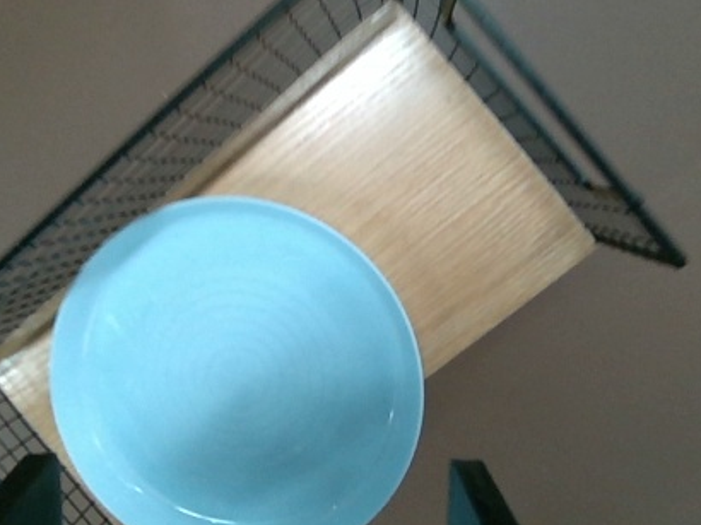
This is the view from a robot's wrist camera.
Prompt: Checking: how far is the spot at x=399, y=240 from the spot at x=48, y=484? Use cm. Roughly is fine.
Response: That's roughly 21 cm.

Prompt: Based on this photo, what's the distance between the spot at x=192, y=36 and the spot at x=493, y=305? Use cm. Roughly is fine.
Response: Just about 30 cm.

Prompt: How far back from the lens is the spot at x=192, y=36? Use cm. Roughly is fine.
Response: About 47 cm.

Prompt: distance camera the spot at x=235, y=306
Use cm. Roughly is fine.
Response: 33 cm from the camera.

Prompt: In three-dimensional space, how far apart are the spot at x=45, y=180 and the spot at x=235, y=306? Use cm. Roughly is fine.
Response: About 26 cm, straight-line.

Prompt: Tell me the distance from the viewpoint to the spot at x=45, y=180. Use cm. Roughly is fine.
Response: 49 cm, roughly.

